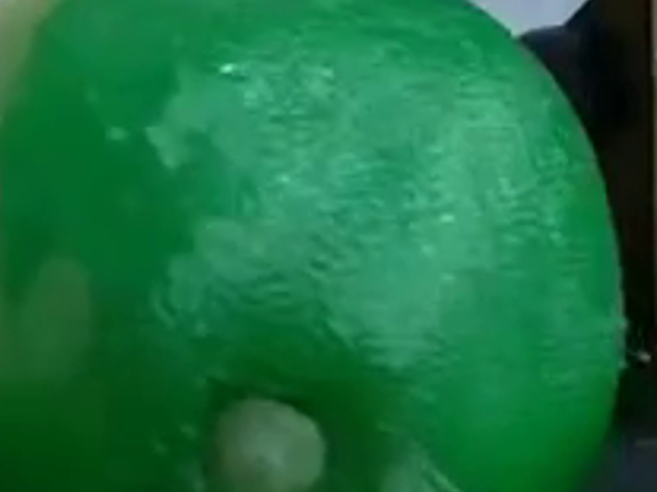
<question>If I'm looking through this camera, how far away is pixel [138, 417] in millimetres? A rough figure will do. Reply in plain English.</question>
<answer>77 mm, roughly.</answer>
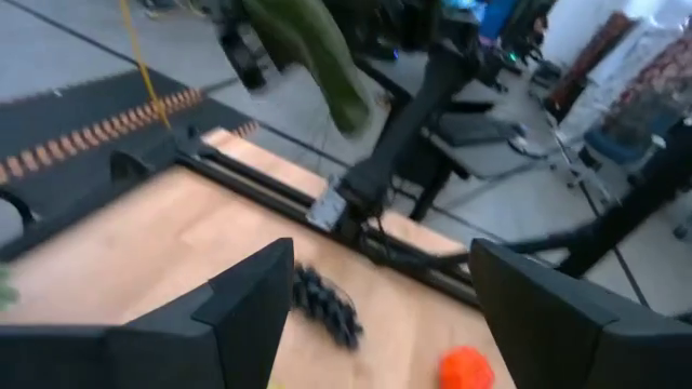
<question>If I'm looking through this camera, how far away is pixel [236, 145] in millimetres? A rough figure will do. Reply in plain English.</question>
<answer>814 mm, roughly.</answer>
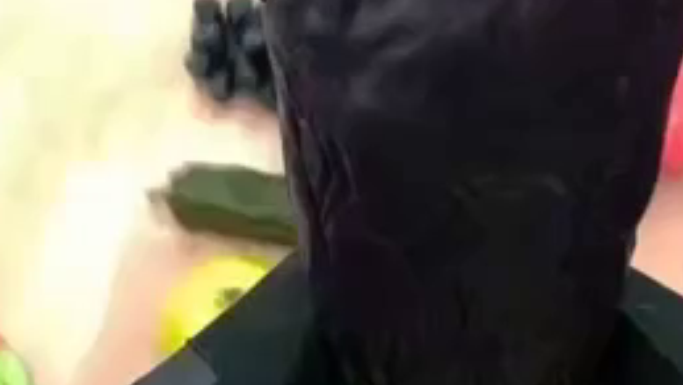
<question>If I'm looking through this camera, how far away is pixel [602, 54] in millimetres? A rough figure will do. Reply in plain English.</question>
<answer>65 mm, roughly.</answer>
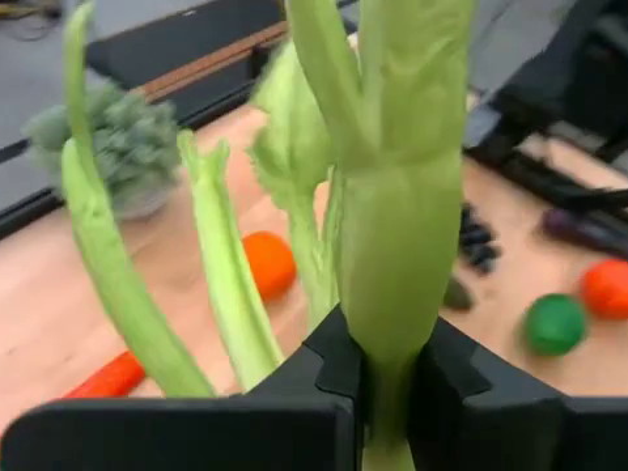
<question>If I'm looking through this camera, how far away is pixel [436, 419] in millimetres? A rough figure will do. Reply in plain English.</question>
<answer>67 mm, roughly.</answer>
